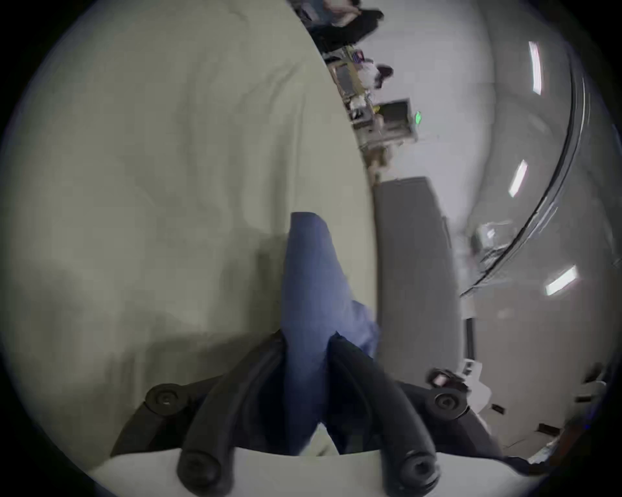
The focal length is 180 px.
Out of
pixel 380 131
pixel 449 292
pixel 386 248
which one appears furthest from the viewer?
pixel 380 131

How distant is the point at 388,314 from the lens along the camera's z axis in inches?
35.87

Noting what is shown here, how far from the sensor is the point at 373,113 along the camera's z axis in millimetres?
2260

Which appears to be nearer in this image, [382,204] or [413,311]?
[413,311]

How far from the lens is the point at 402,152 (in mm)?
5448

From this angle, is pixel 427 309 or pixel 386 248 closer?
pixel 427 309

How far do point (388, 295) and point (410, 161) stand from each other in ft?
22.121

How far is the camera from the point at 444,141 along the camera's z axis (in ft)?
14.927

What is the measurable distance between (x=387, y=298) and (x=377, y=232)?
46.1cm

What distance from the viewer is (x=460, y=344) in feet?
2.170

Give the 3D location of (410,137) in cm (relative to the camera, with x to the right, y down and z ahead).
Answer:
(337.3, -380.8, 490.8)

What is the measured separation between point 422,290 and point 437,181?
299.72 inches

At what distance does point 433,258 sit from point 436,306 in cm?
28.8

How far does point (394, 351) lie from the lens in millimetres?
804

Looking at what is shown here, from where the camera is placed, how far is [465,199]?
6454 millimetres

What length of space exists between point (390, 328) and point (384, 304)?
14.0 centimetres

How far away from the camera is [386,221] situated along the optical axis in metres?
1.203

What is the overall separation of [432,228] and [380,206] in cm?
41.7

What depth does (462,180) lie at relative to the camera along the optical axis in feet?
18.576

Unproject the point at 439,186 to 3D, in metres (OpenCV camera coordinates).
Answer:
(5.463, -2.669, 6.331)

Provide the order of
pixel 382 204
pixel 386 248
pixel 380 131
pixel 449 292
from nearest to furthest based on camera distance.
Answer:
pixel 449 292
pixel 386 248
pixel 382 204
pixel 380 131

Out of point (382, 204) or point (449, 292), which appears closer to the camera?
point (449, 292)

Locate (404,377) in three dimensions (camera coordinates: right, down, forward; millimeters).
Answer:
(475, 655, 710)
